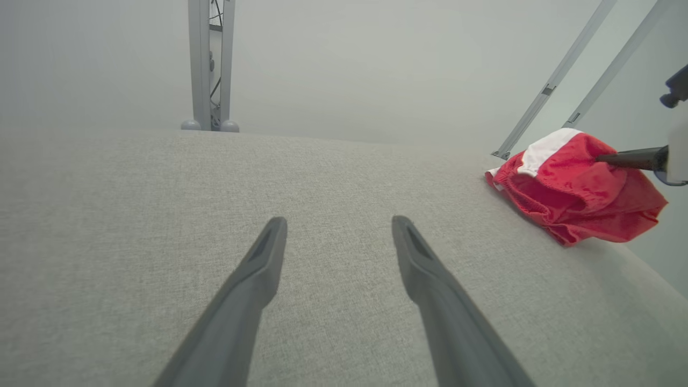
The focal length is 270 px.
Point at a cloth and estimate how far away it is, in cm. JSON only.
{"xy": [586, 198], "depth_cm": 29.1}
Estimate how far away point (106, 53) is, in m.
0.422
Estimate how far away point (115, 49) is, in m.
0.424
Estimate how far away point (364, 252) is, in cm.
20.7
